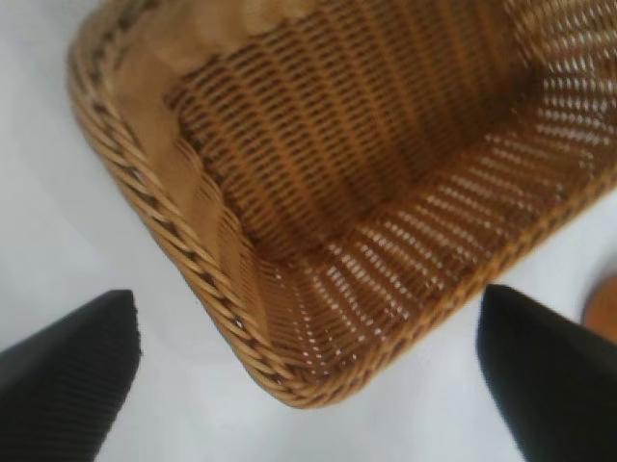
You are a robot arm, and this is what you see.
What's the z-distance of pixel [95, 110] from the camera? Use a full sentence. In camera coordinates, pixel [95, 110] has a depth of 166 millimeters.
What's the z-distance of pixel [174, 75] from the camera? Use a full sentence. In camera coordinates, pixel [174, 75] has a depth of 238 millimeters.
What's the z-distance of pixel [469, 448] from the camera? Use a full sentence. In camera coordinates, pixel [469, 448] has a depth of 430 millimeters.
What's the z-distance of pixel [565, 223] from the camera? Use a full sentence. In camera coordinates, pixel [565, 223] has a depth of 262 millimeters.
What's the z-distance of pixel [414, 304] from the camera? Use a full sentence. In camera coordinates, pixel [414, 304] has a depth of 248 millimeters.
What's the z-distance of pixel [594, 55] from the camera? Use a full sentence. In camera coordinates, pixel [594, 55] has a depth of 296 millimeters.
